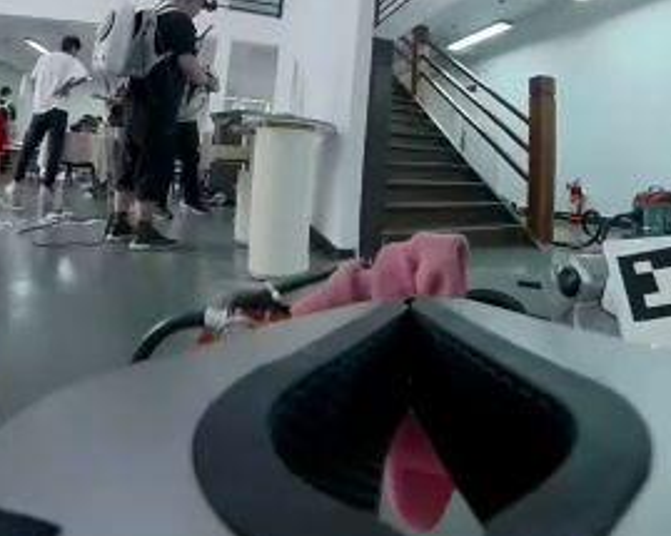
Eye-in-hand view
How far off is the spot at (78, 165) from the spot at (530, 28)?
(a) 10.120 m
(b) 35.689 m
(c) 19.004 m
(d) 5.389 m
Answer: d
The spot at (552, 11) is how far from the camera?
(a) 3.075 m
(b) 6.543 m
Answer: a
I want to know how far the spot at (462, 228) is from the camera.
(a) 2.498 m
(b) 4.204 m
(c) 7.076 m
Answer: a
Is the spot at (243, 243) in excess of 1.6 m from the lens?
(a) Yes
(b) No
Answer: a
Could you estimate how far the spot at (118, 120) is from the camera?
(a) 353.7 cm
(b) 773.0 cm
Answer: a
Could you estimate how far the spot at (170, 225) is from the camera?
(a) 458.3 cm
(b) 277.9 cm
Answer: b
